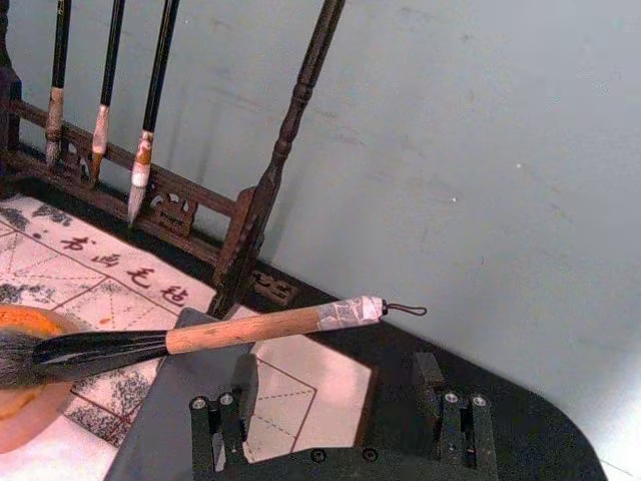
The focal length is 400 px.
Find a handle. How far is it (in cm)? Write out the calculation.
Location: (359, 311)
Endpoints: (166, 345), (382, 307)
Apparent size = √((382 − 166)² + (345 − 307)²) = 219 px
Actual size ≈ 11.4 cm
Depth = focal length × actual size ÷ apparent size = 400 × 11.4 ÷ 219 = 20.8 cm
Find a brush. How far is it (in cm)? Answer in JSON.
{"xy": [141, 169], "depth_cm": 30.3}
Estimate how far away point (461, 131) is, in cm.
36.1
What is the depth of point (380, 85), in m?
0.366
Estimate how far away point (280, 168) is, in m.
0.293
